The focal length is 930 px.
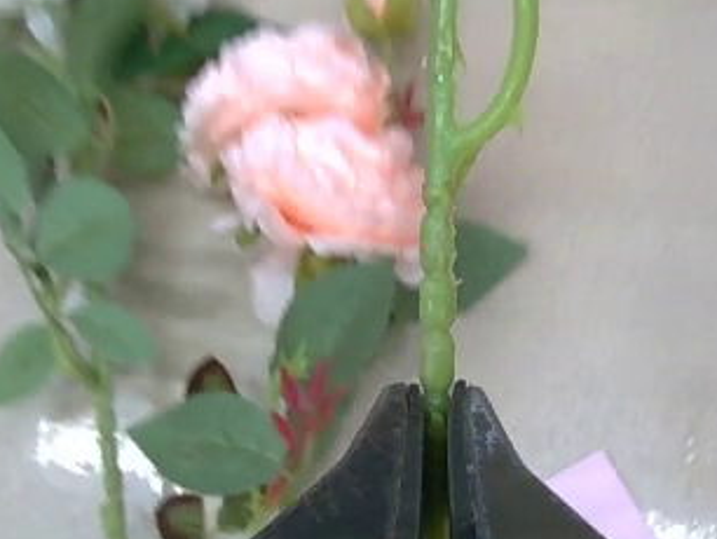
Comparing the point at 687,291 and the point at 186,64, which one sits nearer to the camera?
the point at 687,291

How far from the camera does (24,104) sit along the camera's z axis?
1.003 feet

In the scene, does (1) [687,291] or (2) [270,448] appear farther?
(1) [687,291]

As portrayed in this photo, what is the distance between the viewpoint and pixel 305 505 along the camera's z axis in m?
0.095

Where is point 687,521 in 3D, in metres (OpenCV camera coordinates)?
(0.106, 0.081, 0.285)

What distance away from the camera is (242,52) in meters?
0.305

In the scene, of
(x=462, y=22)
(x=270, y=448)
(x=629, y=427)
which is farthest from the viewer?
(x=462, y=22)

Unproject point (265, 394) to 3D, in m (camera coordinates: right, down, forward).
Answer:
(-0.031, 0.043, 0.319)

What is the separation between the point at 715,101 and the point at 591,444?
13.2 centimetres

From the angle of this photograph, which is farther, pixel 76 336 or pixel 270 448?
pixel 76 336

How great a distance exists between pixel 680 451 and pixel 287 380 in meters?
0.130

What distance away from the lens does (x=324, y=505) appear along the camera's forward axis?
9.4 centimetres

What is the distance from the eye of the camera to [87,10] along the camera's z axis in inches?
12.55

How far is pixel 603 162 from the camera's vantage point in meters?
0.324

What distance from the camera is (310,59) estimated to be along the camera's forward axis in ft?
0.972

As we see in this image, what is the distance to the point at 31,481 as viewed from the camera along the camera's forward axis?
1.063 ft

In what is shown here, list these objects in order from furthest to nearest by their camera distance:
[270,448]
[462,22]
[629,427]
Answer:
[462,22] > [629,427] > [270,448]

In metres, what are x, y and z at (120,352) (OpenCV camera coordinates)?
(-0.075, 0.027, 0.302)

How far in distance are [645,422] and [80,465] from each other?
0.629 feet

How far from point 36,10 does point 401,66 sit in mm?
127

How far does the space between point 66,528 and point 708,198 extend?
0.812 ft

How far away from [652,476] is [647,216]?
90 millimetres

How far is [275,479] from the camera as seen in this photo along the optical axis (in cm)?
27.7
